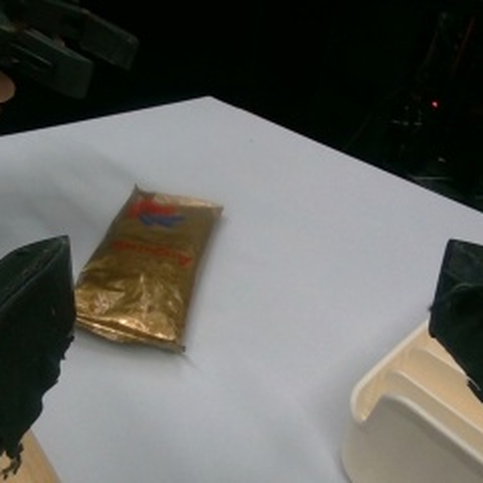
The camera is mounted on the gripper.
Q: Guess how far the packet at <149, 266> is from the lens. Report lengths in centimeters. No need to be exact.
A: It's 33 cm away.
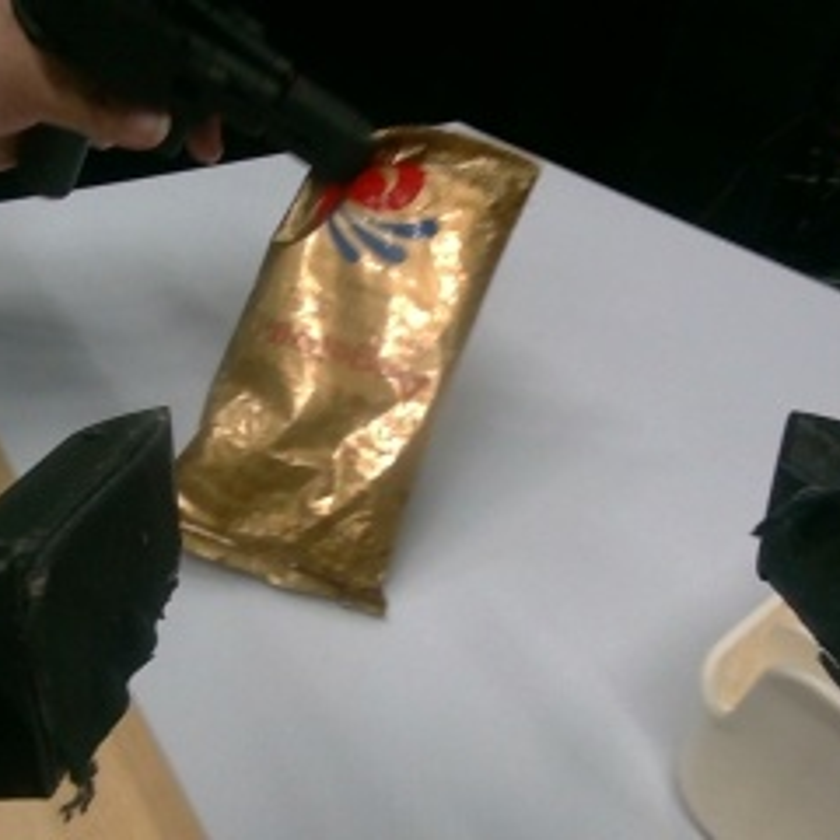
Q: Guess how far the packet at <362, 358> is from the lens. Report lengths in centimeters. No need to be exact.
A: It's 30 cm away.
